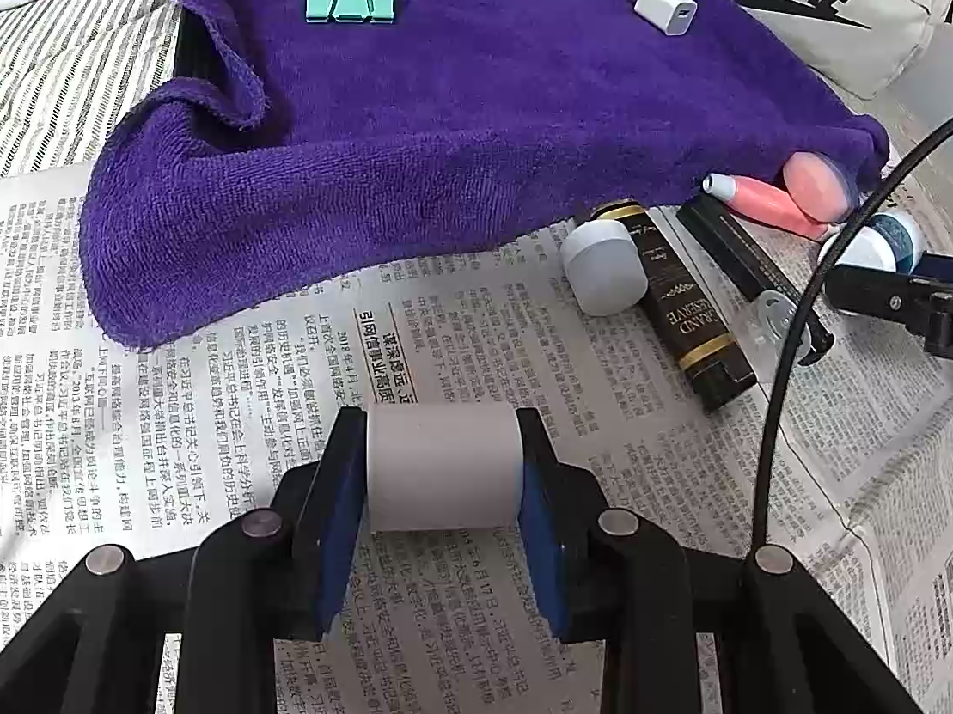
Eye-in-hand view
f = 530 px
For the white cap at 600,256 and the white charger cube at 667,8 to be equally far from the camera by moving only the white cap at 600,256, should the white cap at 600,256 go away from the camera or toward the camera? away from the camera
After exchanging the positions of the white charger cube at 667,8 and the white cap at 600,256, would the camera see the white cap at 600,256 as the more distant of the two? yes
